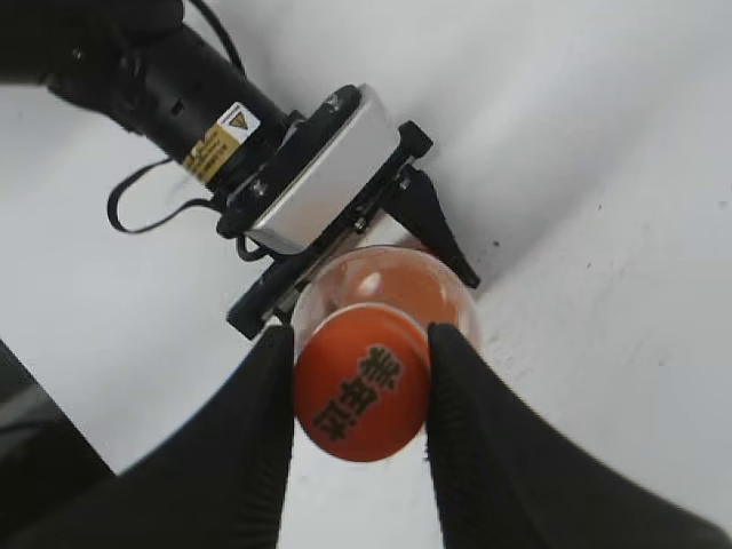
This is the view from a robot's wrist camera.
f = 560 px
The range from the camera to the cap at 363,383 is eleven centimetres.
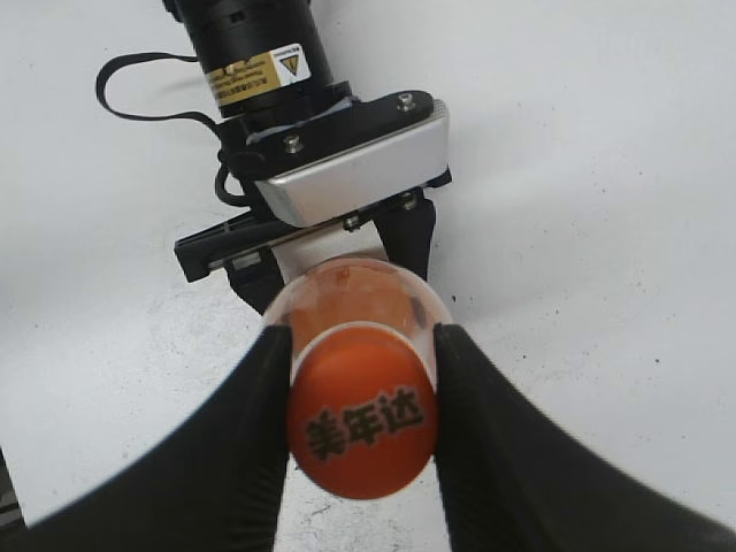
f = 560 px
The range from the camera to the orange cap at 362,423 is ten centimetres.
